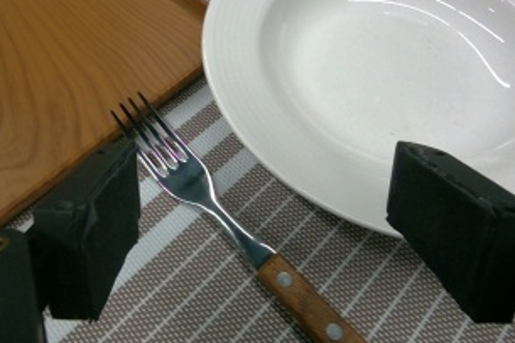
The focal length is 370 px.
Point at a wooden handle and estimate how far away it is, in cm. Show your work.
Pixel: (326, 326)
Opposite edges: (296, 319), (319, 296)
Span in the image = √((319 − 296)² + (319 − 296)²) = 33 px
Actual span ≈ 1.3 cm
Depth = focal length × actual span ÷ span in the image = 370 × 1.3 ÷ 33 = 14.6 cm
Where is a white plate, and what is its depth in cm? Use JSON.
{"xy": [385, 41], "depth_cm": 22.1}
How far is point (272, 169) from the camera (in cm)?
15.0
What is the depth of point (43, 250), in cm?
6.8
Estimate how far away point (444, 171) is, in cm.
7.9
